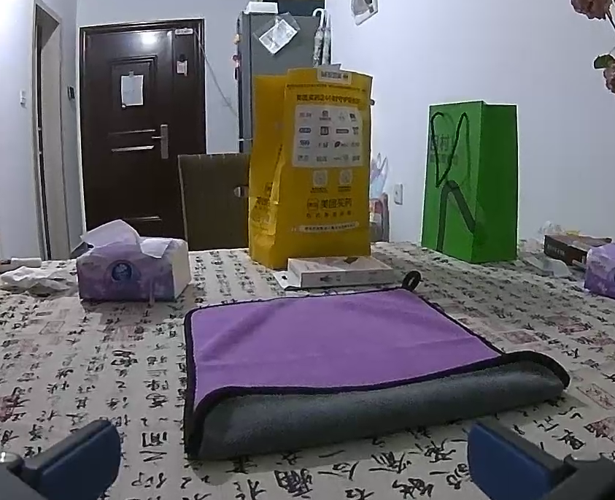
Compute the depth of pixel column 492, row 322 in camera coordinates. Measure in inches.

Maybe 23 inches.

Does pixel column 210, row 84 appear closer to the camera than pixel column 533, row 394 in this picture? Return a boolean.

false

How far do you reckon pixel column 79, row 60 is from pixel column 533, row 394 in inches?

Looks like 200 inches.

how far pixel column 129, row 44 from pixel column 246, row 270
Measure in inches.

Roughly 177 inches.

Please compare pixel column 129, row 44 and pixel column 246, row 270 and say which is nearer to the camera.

Pixel column 246, row 270, by the look of it.

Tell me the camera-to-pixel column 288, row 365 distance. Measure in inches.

The camera is 18 inches from pixel column 288, row 365.

